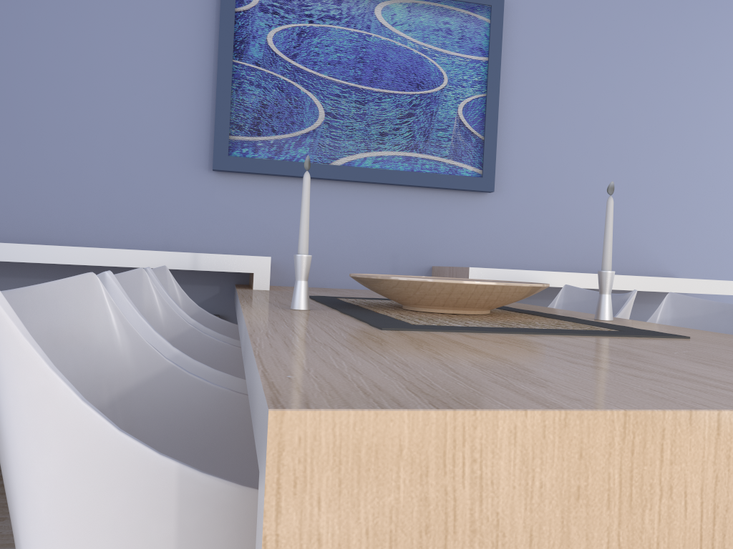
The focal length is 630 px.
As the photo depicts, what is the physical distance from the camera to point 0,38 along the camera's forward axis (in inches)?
99.0

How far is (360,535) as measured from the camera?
1.51 ft

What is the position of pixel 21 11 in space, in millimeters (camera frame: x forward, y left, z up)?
(2529, 1376, 1048)

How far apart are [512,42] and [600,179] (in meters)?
0.78

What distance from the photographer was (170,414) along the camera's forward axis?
1.01m

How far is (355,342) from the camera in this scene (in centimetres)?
86

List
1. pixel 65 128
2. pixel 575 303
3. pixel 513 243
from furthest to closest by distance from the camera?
pixel 513 243 → pixel 65 128 → pixel 575 303

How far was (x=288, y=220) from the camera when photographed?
277cm

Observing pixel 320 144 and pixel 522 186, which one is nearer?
pixel 320 144

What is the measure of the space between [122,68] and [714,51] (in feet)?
9.33

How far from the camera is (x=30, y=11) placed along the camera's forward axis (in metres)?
2.54

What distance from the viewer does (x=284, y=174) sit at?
2.69 metres

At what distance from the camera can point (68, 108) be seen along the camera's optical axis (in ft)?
8.45

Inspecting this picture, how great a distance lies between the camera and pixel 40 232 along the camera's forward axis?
256 cm

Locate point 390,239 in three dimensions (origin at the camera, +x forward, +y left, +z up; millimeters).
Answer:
(2872, -109, 160)

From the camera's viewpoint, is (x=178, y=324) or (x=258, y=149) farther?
(x=258, y=149)

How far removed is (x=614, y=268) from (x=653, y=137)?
0.68 metres

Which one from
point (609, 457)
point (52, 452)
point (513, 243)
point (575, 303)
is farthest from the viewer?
point (513, 243)

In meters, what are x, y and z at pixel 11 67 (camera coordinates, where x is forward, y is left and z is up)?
(2.53, 1.41, 0.82)

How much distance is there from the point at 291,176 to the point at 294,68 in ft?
1.49

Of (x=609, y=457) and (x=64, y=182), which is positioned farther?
(x=64, y=182)

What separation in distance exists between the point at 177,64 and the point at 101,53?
11.8 inches

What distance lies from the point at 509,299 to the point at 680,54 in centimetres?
242
